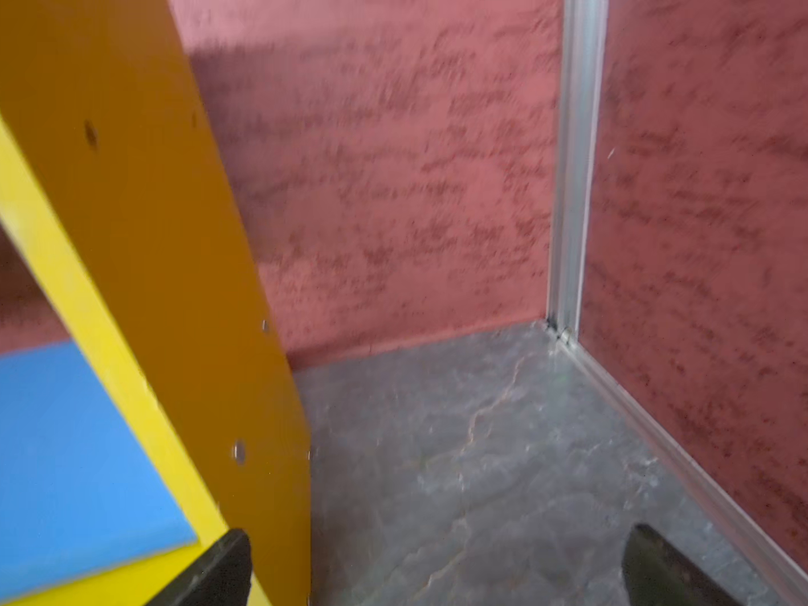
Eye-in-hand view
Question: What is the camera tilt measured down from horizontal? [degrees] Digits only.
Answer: 25

